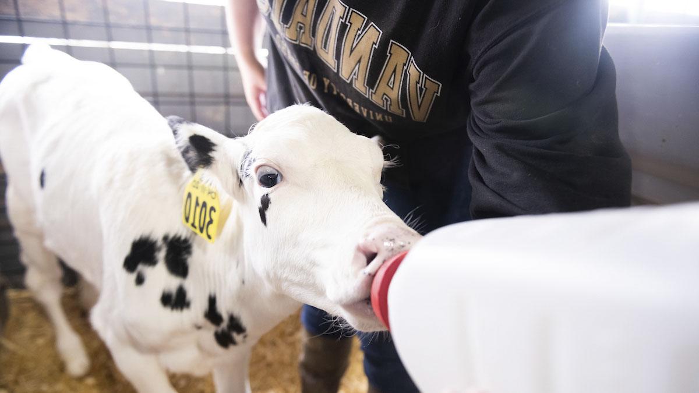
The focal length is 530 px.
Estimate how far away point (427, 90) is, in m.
0.606
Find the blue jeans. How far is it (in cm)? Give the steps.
Position in the image: (433, 215)
Edges: (364, 371), (458, 138)
Size in the image = √((458 - 364)² + (371 - 138)²) = 251 px
Physical size ≈ 36.6 cm
Distance = focal length · physical size / size in the image = 530 · 36.6 / 251 = 77.3 cm
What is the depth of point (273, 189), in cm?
53.9
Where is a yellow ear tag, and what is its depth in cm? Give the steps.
Position in the image: (203, 209)
Edges: (194, 173), (213, 242)
Size in the image = √((213 - 194)² + (242 - 173)²) = 72 px
Physical size ≈ 8.7 cm
Distance = focal length · physical size / size in the image = 530 · 8.7 / 72 = 64.0 cm
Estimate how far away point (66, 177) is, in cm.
83.1
